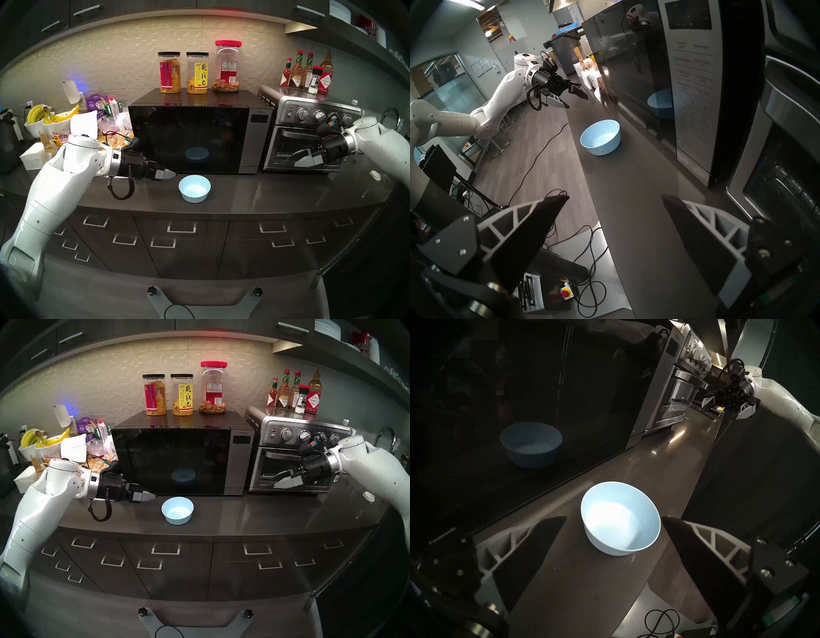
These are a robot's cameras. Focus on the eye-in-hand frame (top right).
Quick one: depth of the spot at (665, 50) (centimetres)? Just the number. 18.7
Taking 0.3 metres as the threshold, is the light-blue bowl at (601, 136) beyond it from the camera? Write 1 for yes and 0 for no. 1
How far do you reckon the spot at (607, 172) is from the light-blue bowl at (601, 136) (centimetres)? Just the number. 15.1
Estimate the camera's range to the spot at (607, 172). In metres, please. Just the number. 0.384
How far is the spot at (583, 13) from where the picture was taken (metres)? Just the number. 1.412
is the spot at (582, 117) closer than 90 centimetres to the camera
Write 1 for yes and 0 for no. 1
